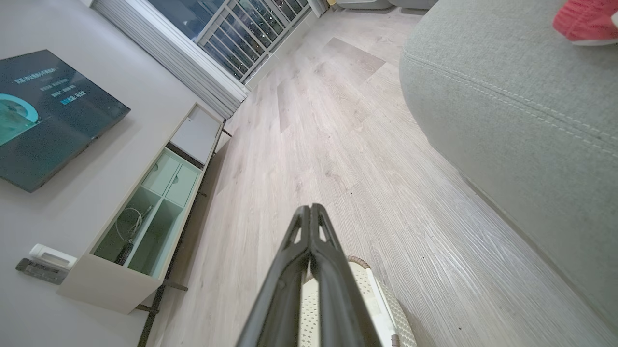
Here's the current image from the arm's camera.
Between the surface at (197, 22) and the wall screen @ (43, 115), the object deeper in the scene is the surface at (197, 22).
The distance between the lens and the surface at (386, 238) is 0.65 meters.
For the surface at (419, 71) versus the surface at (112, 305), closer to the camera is the surface at (419, 71).
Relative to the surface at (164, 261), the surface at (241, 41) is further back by 2.41 meters.
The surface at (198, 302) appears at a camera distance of 1.16 meters.
